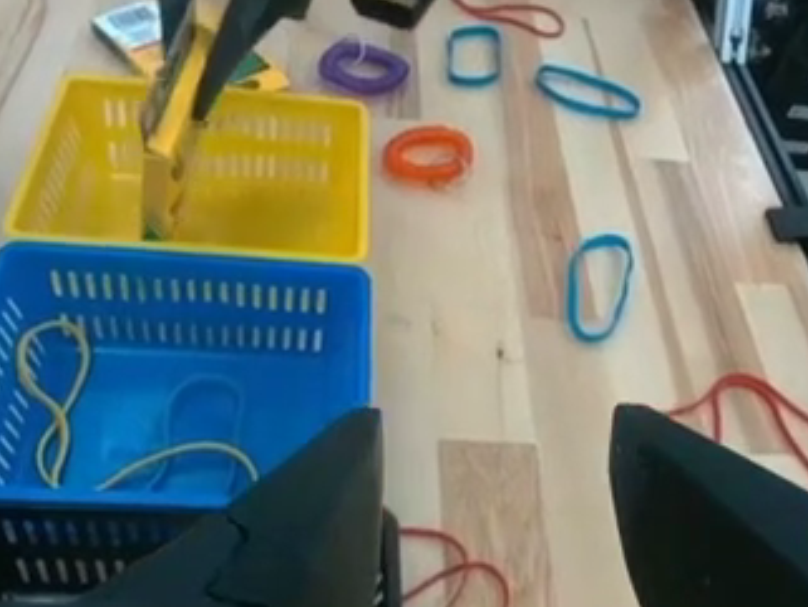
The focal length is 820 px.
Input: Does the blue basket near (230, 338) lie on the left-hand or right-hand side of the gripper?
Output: left
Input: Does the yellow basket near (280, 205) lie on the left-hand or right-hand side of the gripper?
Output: left
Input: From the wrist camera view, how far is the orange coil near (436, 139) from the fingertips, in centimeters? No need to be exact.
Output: 41 centimeters
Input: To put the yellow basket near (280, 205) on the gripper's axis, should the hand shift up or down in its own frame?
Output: down
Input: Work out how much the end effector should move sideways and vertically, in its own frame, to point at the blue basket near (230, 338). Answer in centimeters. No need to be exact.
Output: left: 10 centimeters / down: 9 centimeters
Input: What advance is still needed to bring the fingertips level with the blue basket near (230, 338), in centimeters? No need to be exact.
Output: 25 centimeters
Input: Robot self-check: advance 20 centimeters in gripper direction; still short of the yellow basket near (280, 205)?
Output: yep
